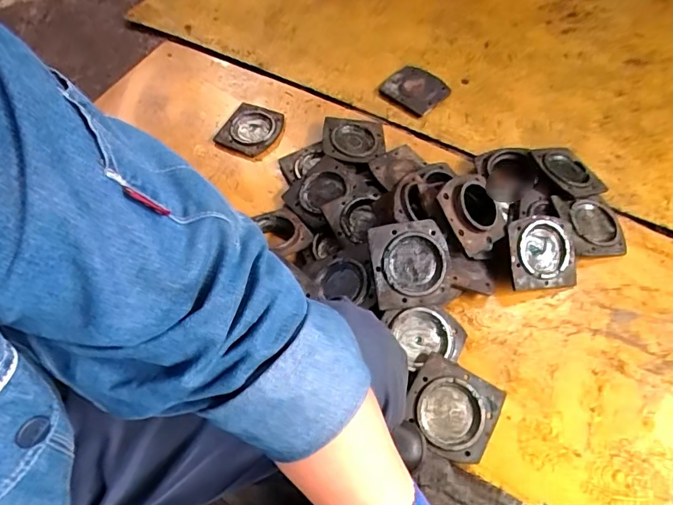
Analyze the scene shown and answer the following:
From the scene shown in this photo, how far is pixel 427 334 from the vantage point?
870 millimetres

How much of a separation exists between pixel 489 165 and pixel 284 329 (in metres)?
1.124

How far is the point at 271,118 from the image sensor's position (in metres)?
1.490

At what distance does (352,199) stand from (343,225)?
8.9 centimetres

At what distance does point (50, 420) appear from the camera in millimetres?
225

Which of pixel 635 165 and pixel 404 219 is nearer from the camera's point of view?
pixel 404 219

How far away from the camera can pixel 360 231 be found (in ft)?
3.487

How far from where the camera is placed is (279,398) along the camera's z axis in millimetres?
267

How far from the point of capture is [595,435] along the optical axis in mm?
820

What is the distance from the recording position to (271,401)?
0.267 meters

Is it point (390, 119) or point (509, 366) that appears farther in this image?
point (390, 119)

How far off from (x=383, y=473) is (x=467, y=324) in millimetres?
708

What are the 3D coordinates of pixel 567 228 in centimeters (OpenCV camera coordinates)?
(53.9, -5.6, 105.3)

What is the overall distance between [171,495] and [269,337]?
0.662 ft

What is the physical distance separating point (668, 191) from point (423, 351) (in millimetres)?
847

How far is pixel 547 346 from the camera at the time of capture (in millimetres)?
925

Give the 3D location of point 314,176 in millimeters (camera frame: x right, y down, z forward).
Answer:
(-59, -206, 1226)

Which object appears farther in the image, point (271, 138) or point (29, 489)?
point (271, 138)

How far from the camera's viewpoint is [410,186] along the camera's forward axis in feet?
3.355

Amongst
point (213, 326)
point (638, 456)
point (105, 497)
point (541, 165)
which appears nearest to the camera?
point (213, 326)

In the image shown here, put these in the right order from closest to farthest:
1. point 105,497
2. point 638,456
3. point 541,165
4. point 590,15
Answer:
point 105,497 < point 638,456 < point 541,165 < point 590,15

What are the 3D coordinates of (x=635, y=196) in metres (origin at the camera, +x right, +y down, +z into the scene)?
(0.782, -0.146, 1.178)

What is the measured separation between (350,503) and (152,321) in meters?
0.170
